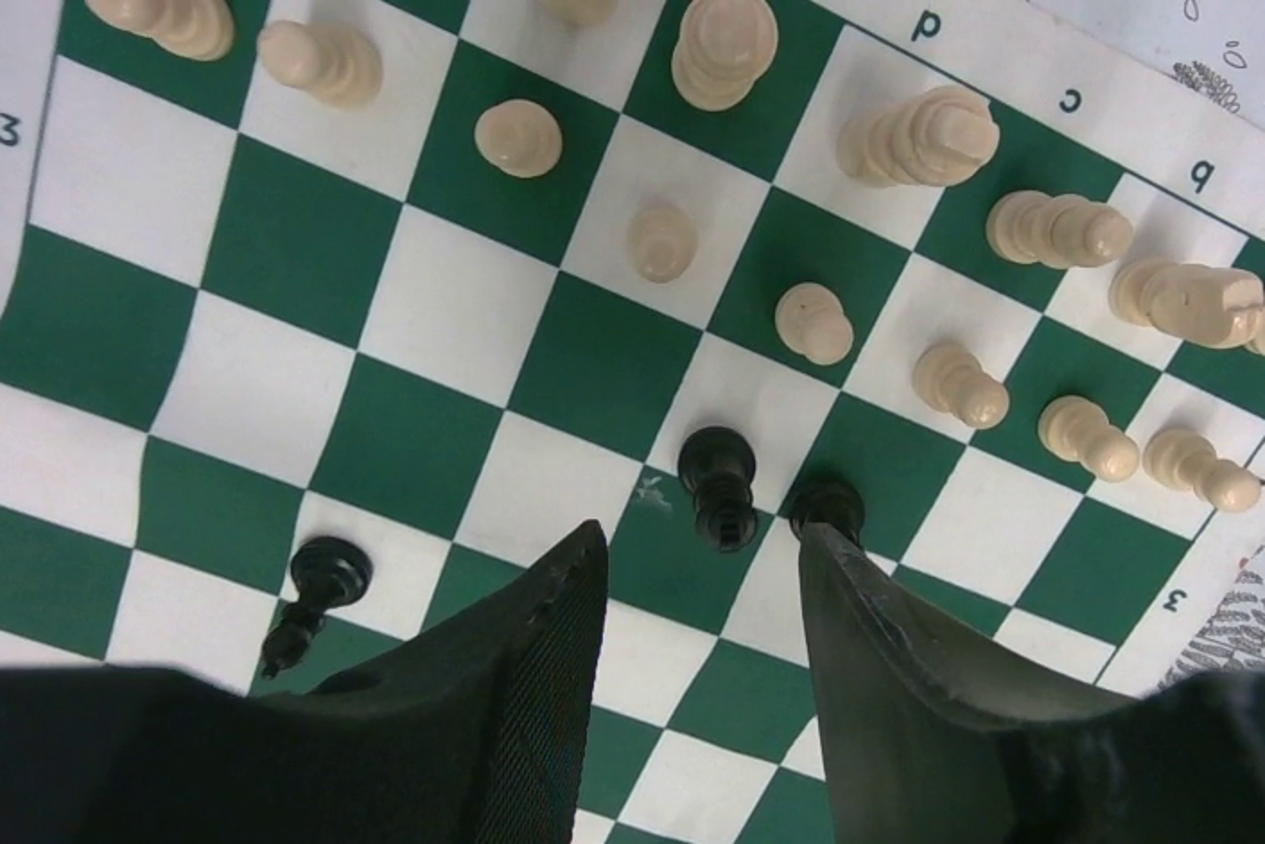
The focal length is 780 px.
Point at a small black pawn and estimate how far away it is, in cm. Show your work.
Position in the image: (329, 564)
Edge pixels: (265, 638), (355, 546)
Apparent span = √((355 - 265)² + (638 - 546)²) = 129 px
Physical span ≈ 3.0 cm
Distance from the camera = focal length × physical span / apparent span = 780 × 3.0 / 129 = 18.1 cm
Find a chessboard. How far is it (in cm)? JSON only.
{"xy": [302, 331], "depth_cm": 18.1}
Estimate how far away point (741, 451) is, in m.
0.188
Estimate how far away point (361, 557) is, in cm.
19.7
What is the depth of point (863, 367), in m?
0.191
